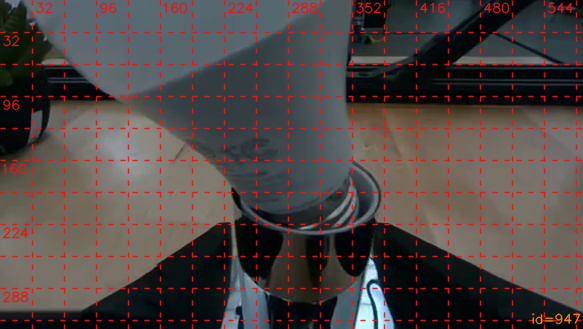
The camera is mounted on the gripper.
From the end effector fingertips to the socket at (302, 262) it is 0.024 m.
